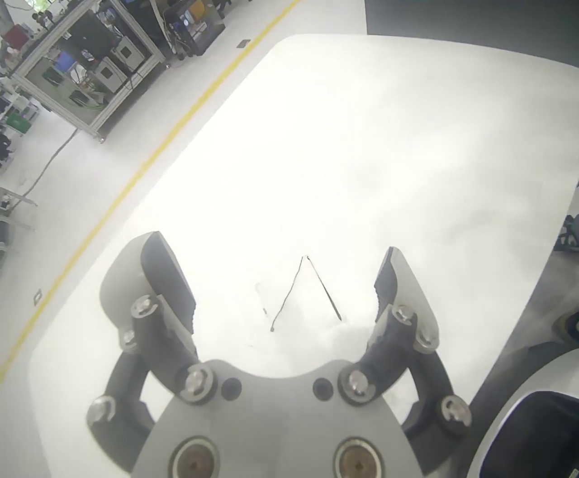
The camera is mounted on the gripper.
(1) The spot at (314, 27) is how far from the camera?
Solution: Roughly 1.74 meters
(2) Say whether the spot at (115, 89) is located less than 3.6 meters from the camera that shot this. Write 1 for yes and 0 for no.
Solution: 1
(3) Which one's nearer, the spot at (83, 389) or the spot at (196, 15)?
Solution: The spot at (83, 389)
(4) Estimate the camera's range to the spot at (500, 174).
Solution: Roughly 0.23 meters
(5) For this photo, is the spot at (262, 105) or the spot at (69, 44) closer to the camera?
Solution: The spot at (262, 105)
